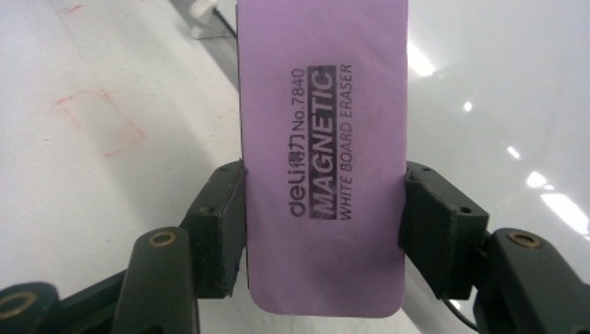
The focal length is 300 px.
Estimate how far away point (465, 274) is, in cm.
7.1
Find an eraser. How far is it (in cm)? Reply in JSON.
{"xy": [324, 63], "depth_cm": 8.3}
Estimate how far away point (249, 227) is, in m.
0.09
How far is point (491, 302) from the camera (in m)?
0.06
